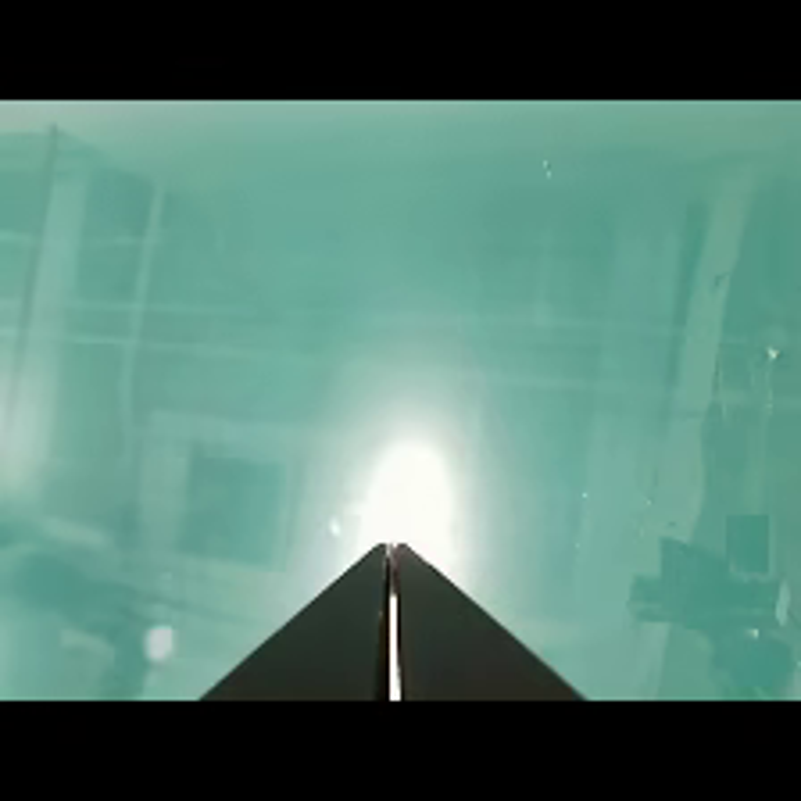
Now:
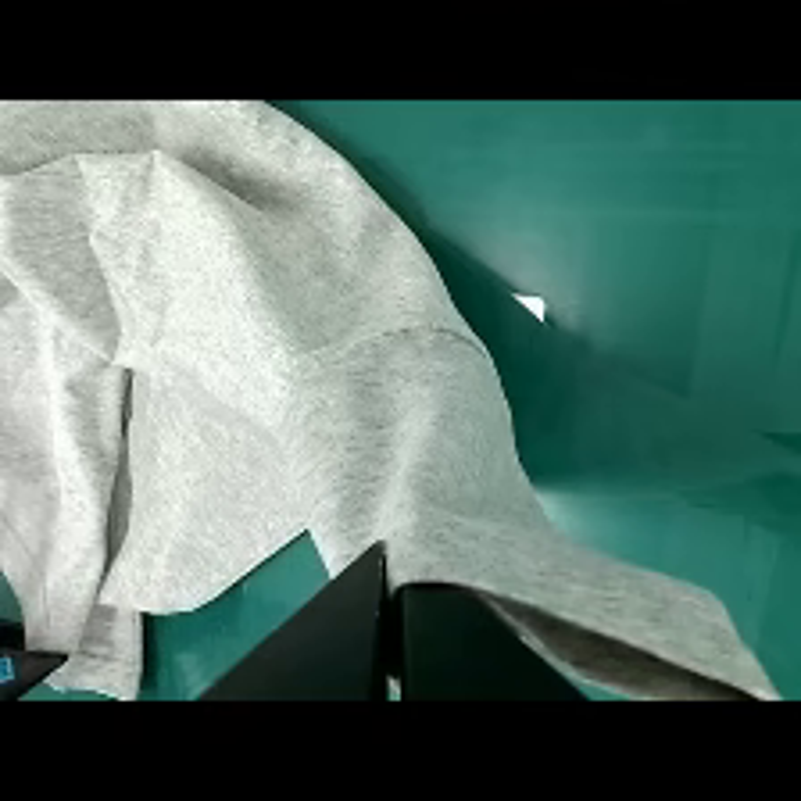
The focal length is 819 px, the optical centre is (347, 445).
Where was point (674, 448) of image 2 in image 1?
hidden
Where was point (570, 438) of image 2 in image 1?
hidden
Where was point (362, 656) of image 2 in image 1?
on the gripper
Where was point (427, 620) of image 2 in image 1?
on the gripper
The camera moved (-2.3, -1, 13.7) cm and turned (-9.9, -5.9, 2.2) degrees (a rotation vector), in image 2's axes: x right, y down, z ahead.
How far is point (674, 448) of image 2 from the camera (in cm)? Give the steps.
Match in image 1: hidden, so can't triangulate
Estimated depth ~ 30.4 cm
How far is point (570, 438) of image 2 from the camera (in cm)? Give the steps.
Match in image 1: hidden, so can't triangulate
Estimated depth ~ 32.2 cm
